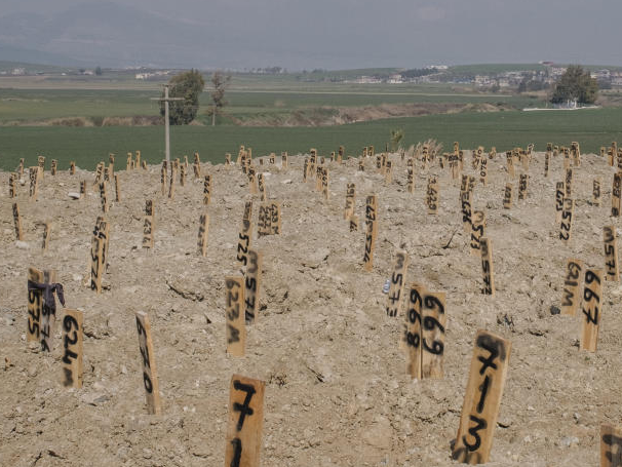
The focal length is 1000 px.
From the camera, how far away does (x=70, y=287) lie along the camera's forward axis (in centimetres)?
1420

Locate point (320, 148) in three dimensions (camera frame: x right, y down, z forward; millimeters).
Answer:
(633, -5428, 63568)

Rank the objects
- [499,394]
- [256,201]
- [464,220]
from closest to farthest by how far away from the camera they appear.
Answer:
1. [499,394]
2. [464,220]
3. [256,201]

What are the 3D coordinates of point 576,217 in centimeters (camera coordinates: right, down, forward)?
(600, -37, 2240)

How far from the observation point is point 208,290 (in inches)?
533

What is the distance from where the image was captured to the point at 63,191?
104 ft

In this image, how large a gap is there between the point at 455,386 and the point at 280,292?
11.6ft

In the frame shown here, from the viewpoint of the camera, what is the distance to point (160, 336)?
37.1 ft

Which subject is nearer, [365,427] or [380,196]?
[365,427]

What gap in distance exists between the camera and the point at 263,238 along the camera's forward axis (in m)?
18.3

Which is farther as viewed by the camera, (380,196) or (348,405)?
(380,196)

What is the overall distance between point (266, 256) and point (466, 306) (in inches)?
145

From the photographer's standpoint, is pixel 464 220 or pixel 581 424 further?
pixel 464 220

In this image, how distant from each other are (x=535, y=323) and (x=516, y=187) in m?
19.6

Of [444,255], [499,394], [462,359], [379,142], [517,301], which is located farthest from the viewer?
[379,142]

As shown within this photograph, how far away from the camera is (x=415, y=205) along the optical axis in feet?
80.2

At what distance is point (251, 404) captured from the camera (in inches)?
298

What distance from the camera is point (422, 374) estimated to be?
10175mm

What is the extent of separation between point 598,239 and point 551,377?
9186mm

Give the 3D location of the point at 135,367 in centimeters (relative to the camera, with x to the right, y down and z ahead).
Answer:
(-180, 137, 1058)

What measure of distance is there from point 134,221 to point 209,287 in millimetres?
9591

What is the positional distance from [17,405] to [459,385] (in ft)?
13.9

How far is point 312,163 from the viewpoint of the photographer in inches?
1440
